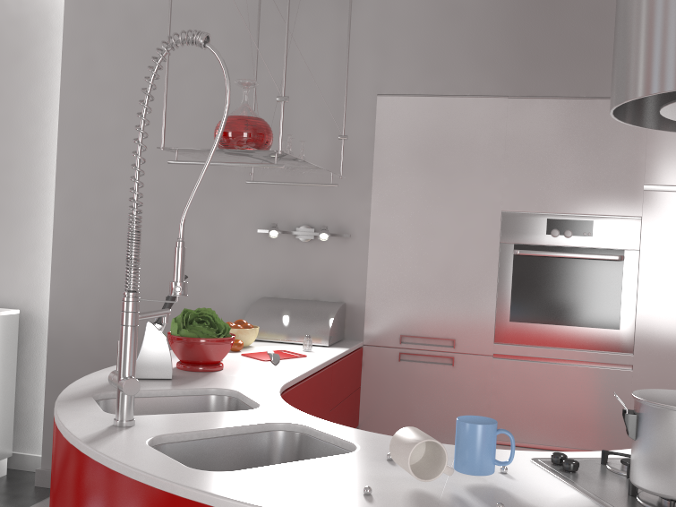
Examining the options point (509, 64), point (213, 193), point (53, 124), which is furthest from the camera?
point (53, 124)

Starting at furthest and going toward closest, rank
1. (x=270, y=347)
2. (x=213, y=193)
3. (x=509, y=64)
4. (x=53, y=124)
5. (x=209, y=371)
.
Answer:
(x=53, y=124), (x=213, y=193), (x=509, y=64), (x=270, y=347), (x=209, y=371)

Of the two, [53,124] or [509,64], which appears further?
[53,124]

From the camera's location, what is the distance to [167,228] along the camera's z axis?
3.94 metres

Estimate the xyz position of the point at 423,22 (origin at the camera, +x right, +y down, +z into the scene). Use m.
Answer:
(0.39, -1.06, 3.65)

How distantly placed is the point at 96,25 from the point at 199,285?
4.66 feet

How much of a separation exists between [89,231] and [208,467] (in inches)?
96.9

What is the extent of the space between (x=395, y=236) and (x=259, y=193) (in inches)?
27.4

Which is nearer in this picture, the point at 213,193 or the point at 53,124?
the point at 213,193

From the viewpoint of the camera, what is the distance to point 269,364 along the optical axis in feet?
9.46

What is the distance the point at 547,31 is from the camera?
3521mm

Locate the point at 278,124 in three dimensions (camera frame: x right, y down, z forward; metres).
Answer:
(-0.29, -0.62, 3.81)

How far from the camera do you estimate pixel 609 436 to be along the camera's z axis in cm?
346

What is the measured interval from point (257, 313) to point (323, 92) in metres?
1.09

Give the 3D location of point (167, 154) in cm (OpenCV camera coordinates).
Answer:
(-84, -49, 394)

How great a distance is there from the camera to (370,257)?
371 centimetres

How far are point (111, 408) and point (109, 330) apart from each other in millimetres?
1845

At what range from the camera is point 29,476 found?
14.0 ft

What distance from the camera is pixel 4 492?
13.1 ft

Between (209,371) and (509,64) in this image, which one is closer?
(209,371)

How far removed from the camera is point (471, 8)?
142 inches

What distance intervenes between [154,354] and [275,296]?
55.0 inches

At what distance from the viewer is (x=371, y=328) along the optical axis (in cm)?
371
